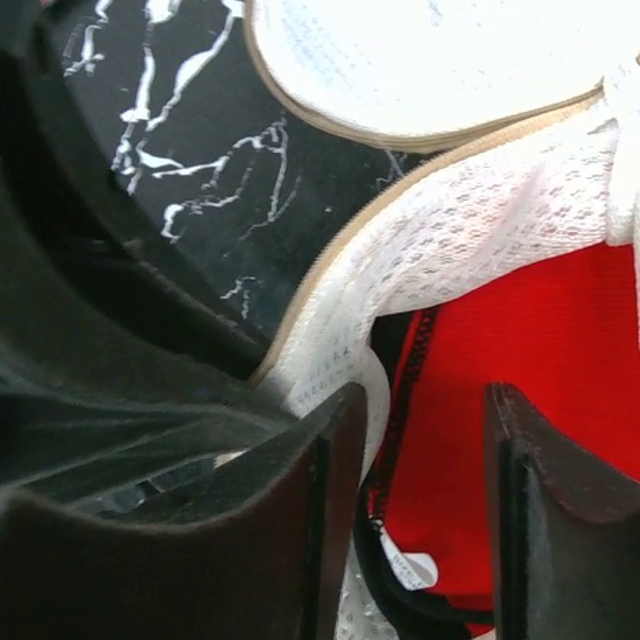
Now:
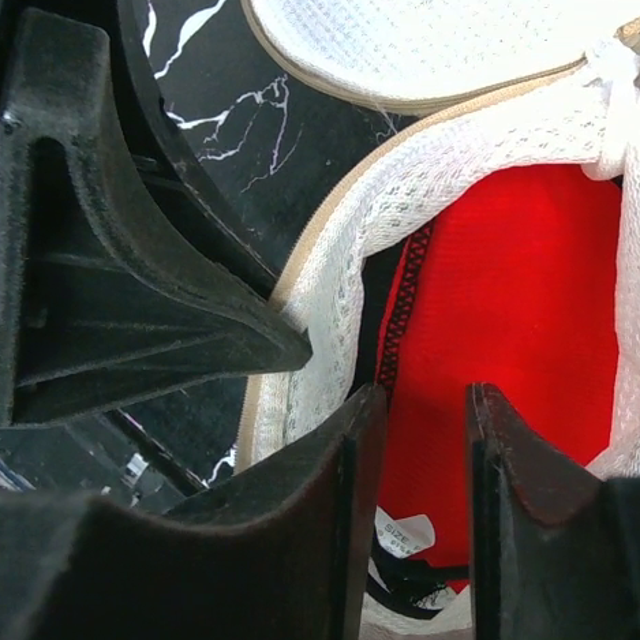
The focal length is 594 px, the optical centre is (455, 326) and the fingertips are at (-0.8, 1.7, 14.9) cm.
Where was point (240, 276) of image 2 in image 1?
[212, 359]
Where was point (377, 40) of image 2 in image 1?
[382, 70]
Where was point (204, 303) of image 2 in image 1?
[161, 406]
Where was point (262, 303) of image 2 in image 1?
[238, 387]
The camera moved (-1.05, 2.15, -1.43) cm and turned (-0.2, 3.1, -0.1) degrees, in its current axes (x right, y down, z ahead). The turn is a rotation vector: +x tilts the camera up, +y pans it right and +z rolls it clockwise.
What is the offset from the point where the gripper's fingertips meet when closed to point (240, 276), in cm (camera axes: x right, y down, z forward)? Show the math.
In image 1: (212, 359)
Lens distortion: small
Corrected for the turn = (212, 359) rotated by (0.2, -3.1, 0.1) degrees = (174, 357)
Disparity in y = 357 − 276 = 81 px
Pixels from centre = 357 − 326 = 31 px
Depth = (focal length × move down − pixels from centre × move ahead) ÷ disparity = (594 × 2.15 − 31 × (-1.43)) ÷ 81 = (1277.1 − (-44.33)) ÷ 81 = 1321.43 ÷ 81 = 16.3 cm
Right of the camera = (x − centre x) × depth ÷ focal length = (240 − 455) × 16.3 ÷ 594 = -5.9 cm
Down from the camera = (y − centre y) × depth ÷ focal length = (276 − 326) × 16.3 ÷ 594 = -1.4 cm
From the fingertips = (right, down, depth) − fingertips = (-5.9, -1.4, 16.3) − (-0.8, 1.7, 14.9) = (-5.1, -3.1, 1.4) cm
Between the fingers? no
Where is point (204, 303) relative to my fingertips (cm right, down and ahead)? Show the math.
In image 1: (161, 406)
Lens distortion: small
Corrected for the turn = (161, 406) rotated by (0.2, -3.1, 0.1) degrees = (120, 406)
Disparity in y = 406 − 303 = 103 px
Pixels from centre = 406 − 326 = 80 px
Depth = (focal length × move down − pixels from centre × move ahead) ÷ disparity = (594 × 2.15 − 80 × (-1.43)) ÷ 103 = (1277.1 − (-114.4)) ÷ 103 = 1391.5 ÷ 103 = 13.5 cm
Right of the camera = (x − centre x) × depth ÷ focal length = (204 − 455) × 13.5 ÷ 594 = -5.7 cm
Down from the camera = (y − centre y) × depth ÷ focal length = (303 − 326) × 13.5 ÷ 594 = -0.5 cm
From the fingertips = (right, down, depth) − fingertips = (-5.7, -0.5, 13.5) − (-0.8, 1.7, 14.9) = (-4.9, -2.2, -1.4) cm
Between the fingers? no
